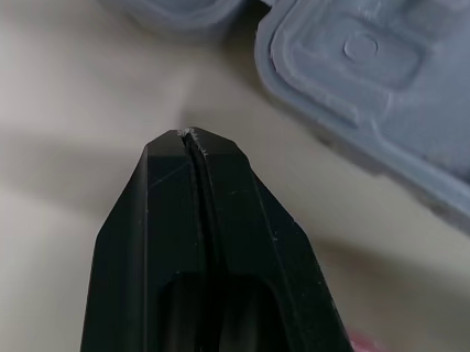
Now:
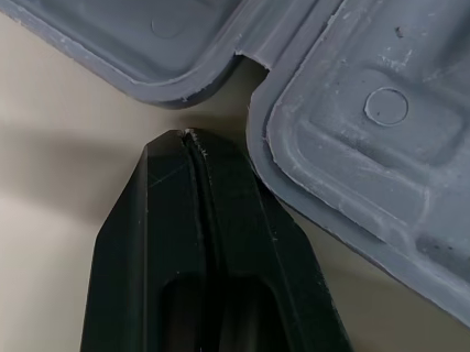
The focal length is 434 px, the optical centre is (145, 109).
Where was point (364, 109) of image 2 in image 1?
[344, 48]
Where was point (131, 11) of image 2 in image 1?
out of view
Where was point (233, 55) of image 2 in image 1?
out of view
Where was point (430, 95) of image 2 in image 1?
[393, 35]
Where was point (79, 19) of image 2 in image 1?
out of view
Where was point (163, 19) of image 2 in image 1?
out of view
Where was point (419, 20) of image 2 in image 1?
out of view
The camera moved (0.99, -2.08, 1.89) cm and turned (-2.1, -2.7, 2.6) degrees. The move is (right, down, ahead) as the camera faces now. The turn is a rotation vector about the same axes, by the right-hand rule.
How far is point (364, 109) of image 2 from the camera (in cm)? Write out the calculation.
In image 1: (344, 48)
Lens distortion: small
Without the rotation = (344, 48) rotated by (2.1, 2.7, -2.6) degrees = (367, 20)
Shift in y = 20 - 109 = -89 px
Pixels from centre = 20 - 109 = -89 px
Depth = (focal length * move down - pixels from centre * move ahead) / shift = (434 * (-2.08) - (-89) * 1.89) / (-89) = (-902.72 - (-168.21)) / (-89) = -734.51 / (-89) = 8.3 cm
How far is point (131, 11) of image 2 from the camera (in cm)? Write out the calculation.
In image 1: out of view, so can't triangulate
Estimated depth ≈ 10.4 cm
